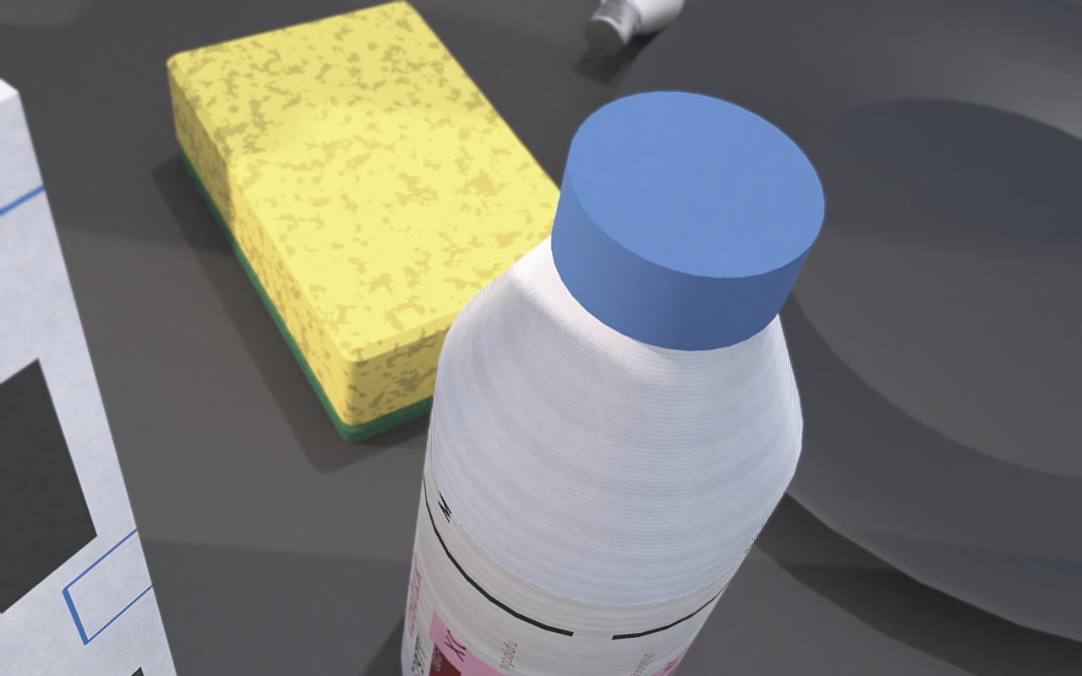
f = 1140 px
(1) How far does the sponge located at (358, 196) lie from the point of view of this shot?
Solution: Maybe 10.4 in.
(2) Please tell me the depth of the bottle located at (616, 404) as seen from the camera.
Solution: It's about 5.4 in away.
(3) Let me know the depth of the point at (700, 387).
Solution: Maybe 5.4 in.
(4) Can you estimate how far the sponge located at (358, 196) is from the bottle located at (616, 404)?
Solution: approx 5.6 in
